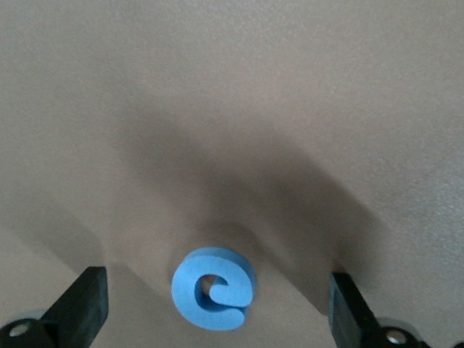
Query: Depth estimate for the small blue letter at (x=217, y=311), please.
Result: about 0.14 meters
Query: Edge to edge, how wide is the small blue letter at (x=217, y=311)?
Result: about 0.03 meters
